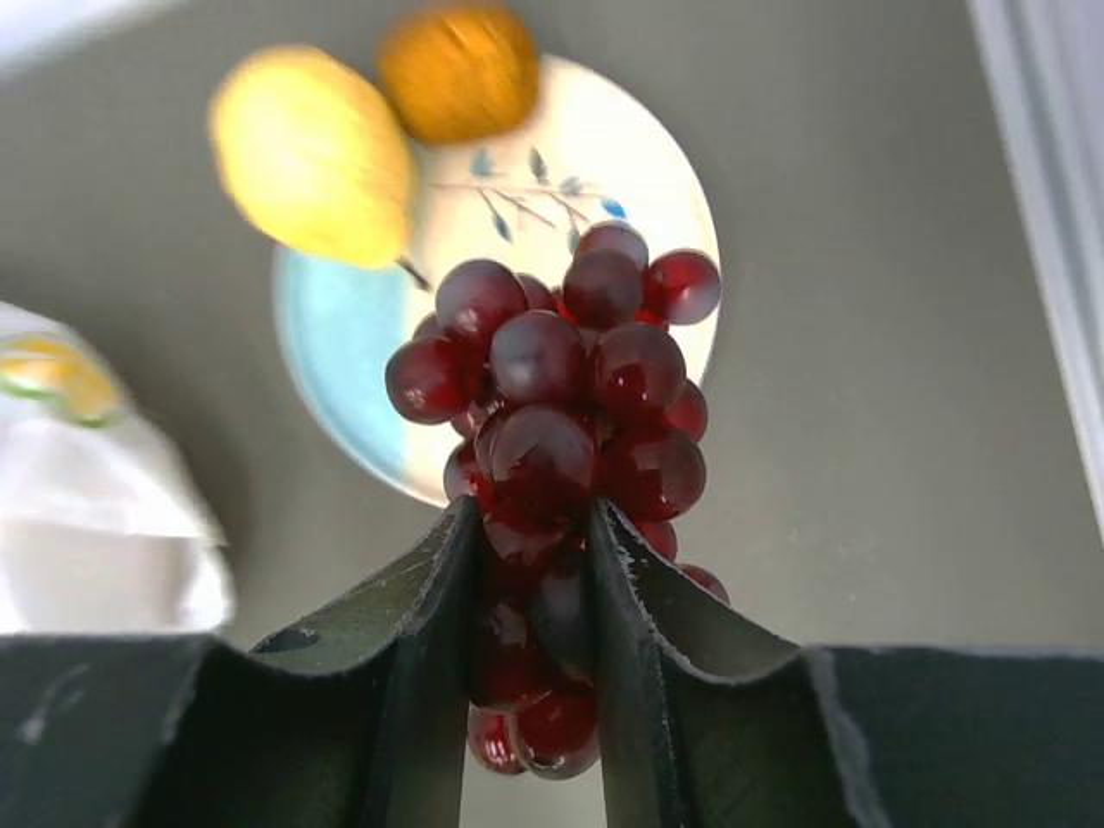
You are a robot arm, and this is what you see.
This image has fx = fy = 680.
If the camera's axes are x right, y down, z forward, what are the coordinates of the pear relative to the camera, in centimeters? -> (-9.1, -9.9, 25.3)
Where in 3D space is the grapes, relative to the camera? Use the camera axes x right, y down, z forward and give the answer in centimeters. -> (0.0, -0.5, 14.4)
